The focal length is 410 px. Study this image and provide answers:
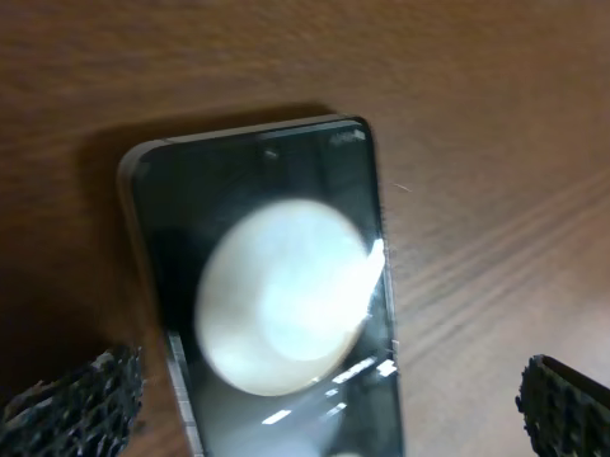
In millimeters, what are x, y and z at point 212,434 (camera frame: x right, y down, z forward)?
(-24, 54, 110)

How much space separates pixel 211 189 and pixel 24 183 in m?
0.037

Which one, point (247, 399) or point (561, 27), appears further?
point (561, 27)

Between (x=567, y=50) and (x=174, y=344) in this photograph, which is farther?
(x=567, y=50)

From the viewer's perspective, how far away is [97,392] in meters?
0.083

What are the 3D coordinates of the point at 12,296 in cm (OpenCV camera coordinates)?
(-6.1, 1.4, 9.1)

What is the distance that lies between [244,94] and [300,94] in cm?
1.8

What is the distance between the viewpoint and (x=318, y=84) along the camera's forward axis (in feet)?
0.408

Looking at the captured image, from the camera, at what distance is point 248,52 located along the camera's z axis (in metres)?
0.112

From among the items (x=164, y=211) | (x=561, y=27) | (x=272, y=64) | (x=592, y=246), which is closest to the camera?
(x=164, y=211)

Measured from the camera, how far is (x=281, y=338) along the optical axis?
117 mm

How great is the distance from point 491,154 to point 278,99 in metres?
0.106

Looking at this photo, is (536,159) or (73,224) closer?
(73,224)

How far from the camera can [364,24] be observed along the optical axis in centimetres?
13.1

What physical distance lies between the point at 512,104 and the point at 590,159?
8.9 centimetres

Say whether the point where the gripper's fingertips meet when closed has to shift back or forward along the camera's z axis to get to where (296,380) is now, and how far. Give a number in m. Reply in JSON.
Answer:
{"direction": "forward", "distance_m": 0.028}

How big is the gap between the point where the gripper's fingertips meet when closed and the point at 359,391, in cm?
4.9

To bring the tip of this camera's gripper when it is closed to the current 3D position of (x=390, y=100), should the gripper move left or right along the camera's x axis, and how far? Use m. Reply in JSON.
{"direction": "right", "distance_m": 0.023}

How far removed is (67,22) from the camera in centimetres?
9.0

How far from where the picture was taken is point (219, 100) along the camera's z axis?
109 millimetres

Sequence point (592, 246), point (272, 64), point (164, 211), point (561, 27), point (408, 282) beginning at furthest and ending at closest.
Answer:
point (592, 246) > point (561, 27) > point (408, 282) > point (272, 64) > point (164, 211)

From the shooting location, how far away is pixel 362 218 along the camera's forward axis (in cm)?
12.8

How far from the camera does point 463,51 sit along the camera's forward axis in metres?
0.157

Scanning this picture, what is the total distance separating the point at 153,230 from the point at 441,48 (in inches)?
4.81

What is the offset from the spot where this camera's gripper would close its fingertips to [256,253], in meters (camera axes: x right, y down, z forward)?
(-0.019, -0.027, 0.014)

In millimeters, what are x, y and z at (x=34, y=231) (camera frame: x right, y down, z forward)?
(-57, 1, 91)

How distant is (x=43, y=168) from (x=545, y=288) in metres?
0.231
